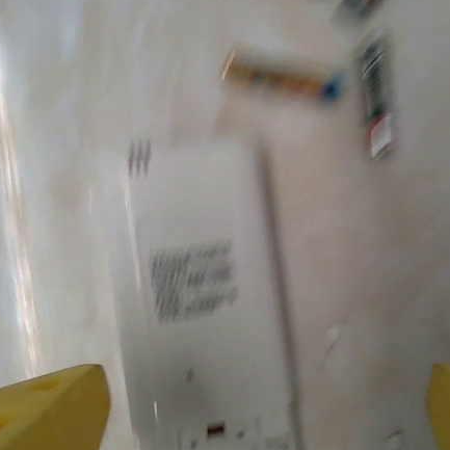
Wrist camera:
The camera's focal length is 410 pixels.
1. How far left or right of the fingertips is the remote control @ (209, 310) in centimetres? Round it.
left: 2 cm
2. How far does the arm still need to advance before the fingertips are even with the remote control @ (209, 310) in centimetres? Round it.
4 cm
